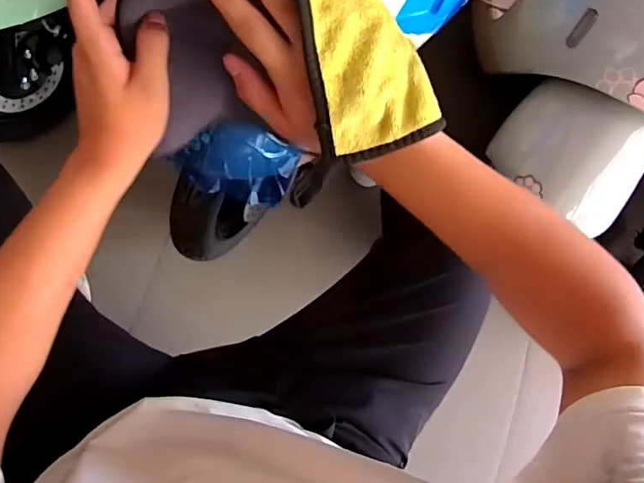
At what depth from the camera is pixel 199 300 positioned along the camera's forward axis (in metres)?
0.972

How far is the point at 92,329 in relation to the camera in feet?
1.656

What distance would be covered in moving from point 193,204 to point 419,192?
0.431 meters

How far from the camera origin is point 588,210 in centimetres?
74.6

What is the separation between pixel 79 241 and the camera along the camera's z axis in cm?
34.6

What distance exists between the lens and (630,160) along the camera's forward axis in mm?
661

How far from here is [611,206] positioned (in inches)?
29.22

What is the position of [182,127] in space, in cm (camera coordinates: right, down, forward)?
(-12.3, -10.0, 44.2)

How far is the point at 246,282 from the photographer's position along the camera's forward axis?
0.990 metres

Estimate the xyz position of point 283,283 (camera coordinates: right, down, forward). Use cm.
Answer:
(-7.4, 8.1, 101.3)

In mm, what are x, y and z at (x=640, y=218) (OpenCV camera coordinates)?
(704, -19, 992)

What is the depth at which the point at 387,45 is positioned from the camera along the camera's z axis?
30.8cm

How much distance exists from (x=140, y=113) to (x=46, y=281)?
14.0cm

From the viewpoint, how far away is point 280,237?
39.92 inches
